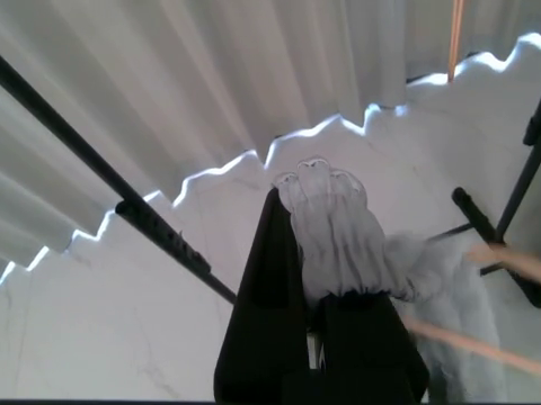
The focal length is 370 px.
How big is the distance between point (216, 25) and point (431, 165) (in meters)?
0.859

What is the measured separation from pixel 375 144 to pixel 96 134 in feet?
3.344

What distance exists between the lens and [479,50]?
1.438m

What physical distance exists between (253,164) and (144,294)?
2.177ft

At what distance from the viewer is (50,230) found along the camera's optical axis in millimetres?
1484

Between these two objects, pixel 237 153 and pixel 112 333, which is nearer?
pixel 112 333

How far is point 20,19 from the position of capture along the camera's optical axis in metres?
0.916

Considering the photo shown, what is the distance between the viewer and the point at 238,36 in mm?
1143

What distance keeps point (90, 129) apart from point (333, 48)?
863 millimetres

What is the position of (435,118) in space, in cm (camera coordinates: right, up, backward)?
(63.3, 32.2, -139.7)

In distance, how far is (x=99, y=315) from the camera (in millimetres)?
1351

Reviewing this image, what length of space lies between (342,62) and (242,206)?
0.638m

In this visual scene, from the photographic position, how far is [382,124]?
57.36 inches

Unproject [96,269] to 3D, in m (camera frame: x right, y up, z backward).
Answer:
(-0.709, -0.274, -1.469)

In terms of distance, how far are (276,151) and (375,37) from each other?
0.563m

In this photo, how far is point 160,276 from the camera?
137.0cm

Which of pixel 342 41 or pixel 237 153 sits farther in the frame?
pixel 237 153

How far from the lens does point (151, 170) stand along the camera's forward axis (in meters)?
1.411

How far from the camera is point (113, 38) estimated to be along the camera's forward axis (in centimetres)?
104.0

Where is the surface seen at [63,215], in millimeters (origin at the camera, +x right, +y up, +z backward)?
(-829, -52, -1444)
